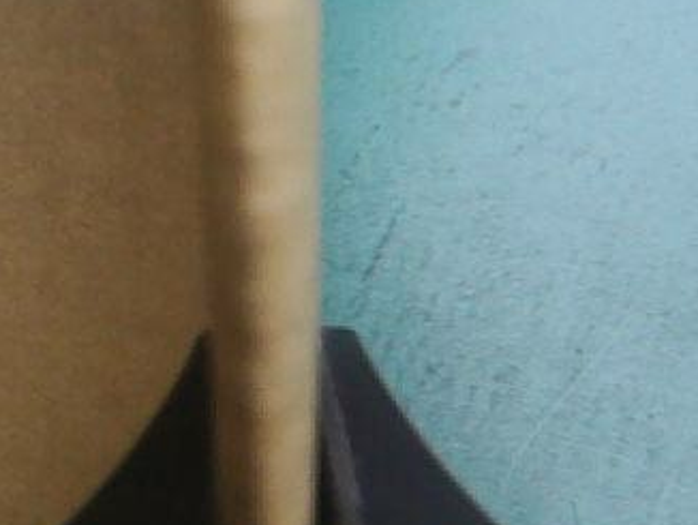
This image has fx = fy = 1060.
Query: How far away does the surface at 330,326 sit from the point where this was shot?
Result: 39.9 cm
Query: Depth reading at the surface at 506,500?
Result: 38.1 cm
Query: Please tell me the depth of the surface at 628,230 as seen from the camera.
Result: 40.5 cm
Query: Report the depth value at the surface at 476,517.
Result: 8.5 cm
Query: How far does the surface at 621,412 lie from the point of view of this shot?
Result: 38.8 cm
